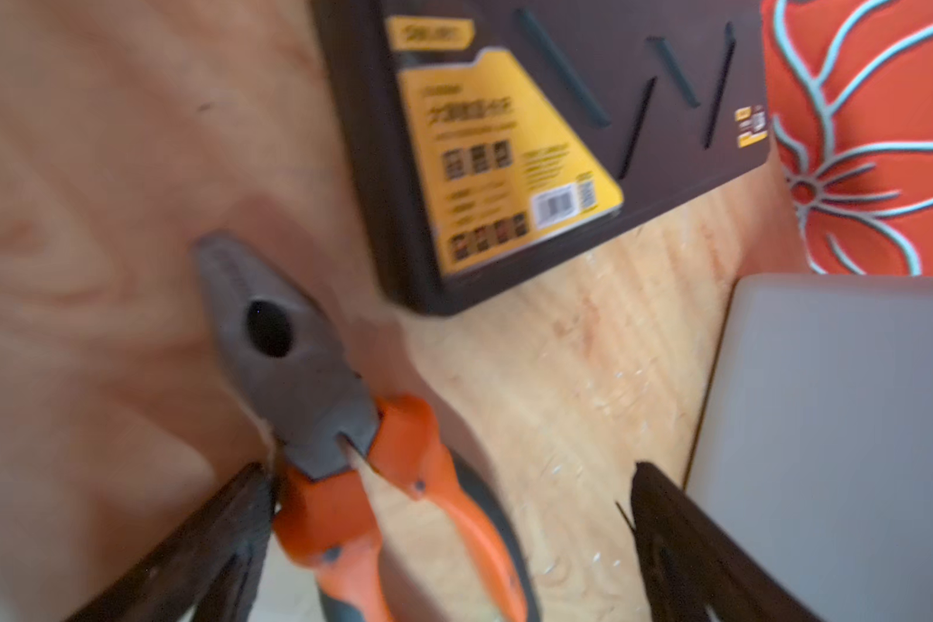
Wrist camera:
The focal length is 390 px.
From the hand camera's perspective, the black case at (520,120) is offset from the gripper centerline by 7.0cm up.
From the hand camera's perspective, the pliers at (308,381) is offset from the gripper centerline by 2.6cm up.
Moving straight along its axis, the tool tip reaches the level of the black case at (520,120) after 5.4cm.
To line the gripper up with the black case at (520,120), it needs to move 2.0cm to the right.
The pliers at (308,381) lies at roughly 8.7cm from the camera.
